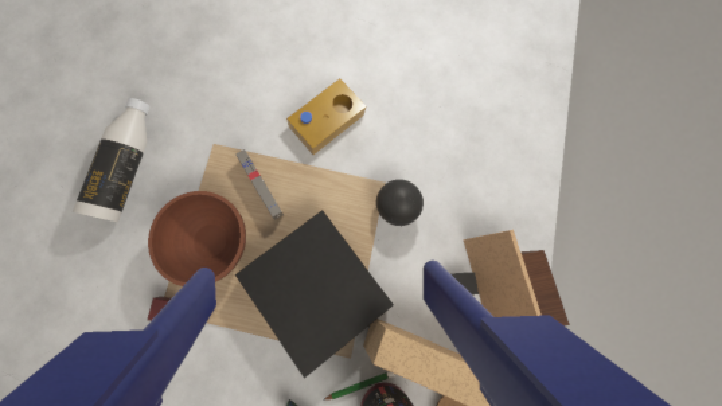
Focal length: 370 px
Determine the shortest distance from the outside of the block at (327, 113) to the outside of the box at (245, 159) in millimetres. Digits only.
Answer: 75
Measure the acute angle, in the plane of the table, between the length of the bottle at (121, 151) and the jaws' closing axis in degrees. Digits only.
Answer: 75
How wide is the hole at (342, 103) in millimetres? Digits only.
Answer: 30
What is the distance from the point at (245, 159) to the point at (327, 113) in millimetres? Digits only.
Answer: 135
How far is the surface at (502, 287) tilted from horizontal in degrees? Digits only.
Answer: 78
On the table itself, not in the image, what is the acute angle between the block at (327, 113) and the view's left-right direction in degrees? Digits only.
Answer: 41
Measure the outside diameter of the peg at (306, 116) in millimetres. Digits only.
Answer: 17
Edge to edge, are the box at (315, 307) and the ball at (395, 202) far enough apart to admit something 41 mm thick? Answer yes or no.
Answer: yes
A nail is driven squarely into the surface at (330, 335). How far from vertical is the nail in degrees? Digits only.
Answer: 0
